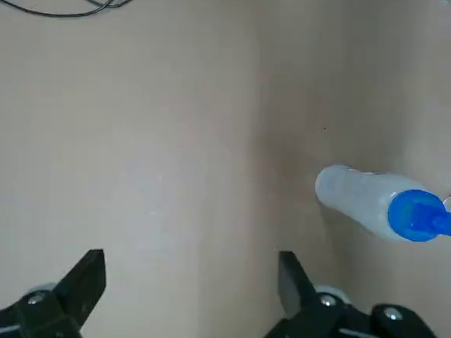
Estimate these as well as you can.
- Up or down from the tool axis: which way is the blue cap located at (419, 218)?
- down
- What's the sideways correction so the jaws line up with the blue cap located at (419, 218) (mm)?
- right by 252 millimetres
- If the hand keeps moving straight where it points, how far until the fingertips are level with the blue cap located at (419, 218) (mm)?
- 188 millimetres
